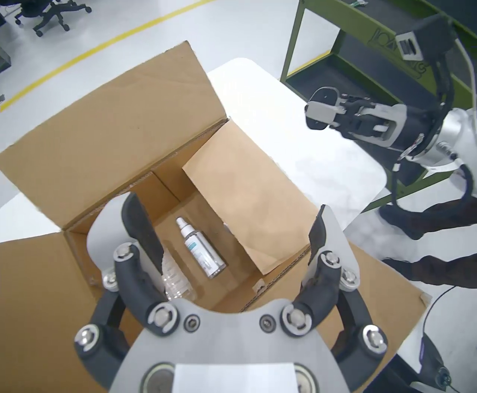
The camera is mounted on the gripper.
Operator: In the real world, how long is the small spray bottle in centimetres?
Robot: ~14.4 cm
Operator: How much is the width of the small spray bottle in centimetres?
Robot: ~4.0 cm
